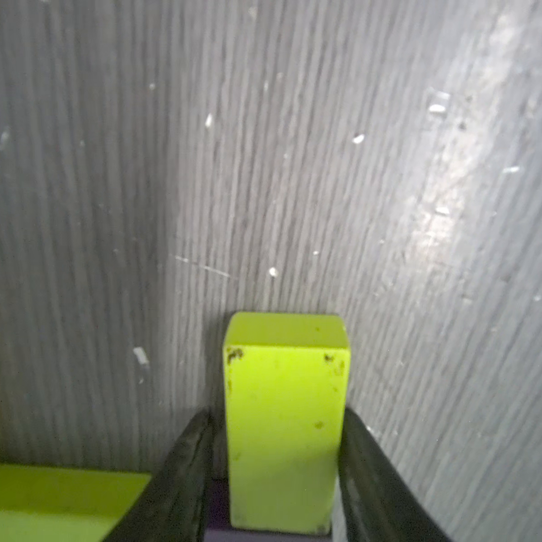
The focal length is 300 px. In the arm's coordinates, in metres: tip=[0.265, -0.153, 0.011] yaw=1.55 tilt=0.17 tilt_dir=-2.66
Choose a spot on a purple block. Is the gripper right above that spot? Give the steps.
Purple block: at (217, 492)
Going straight down, the gripper lands at: (270, 431)
Offset right in the picture ≈ -0.018 m
Offset up in the picture ≈ -0.021 m
Picture right, in the arm's axes = (cos(yaw), sin(yaw)) = (cos(1.55), sin(1.55)) = (0.021, 1.000)
Picture up, in the arm's axes = (-sin(yaw), cos(yaw)) = (-1.000, 0.021)
Move = offset right · picture right + offset up · picture up = -0.018 · (0.021, 1.000) + (-0.021) · (-1.000, 0.021) = (0.021, -0.018) m
New position = tip + move = (0.265, -0.153) + (0.021, -0.018) = (0.286, -0.171) m
Distance to move = √(0.021² + (-0.018)²) = 0.028 m
Lined up (within 0.02 m)? 0.028 ≥ 0.02, so no
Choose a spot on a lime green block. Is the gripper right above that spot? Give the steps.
Lime green block: at (283, 352)
Going straight down, the gripper lands at: (270, 431)
Offset right in the picture ≈ 0.004 m
Offset up in the picture ≈ 0.037 m
Picture right, in the arm's axes = (cos(yaw), sin(yaw)) = (cos(1.55), sin(1.55)) = (0.021, 1.000)
Picture up, in the arm's axes = (-sin(yaw), cos(yaw)) = (-1.000, 0.021)
Move = offset right · picture right + offset up · picture up = 0.004 · (0.021, 1.000) + 0.037 · (-1.000, 0.021) = (-0.037, 0.005) m
New position = tip + move = (0.265, -0.153) + (-0.037, 0.005) = (0.228, -0.148) m
Distance to move = √((-0.037)² + 0.005²) = 0.037 m
Lined up (within 0.02 m)? 0.037 ≥ 0.02, so no
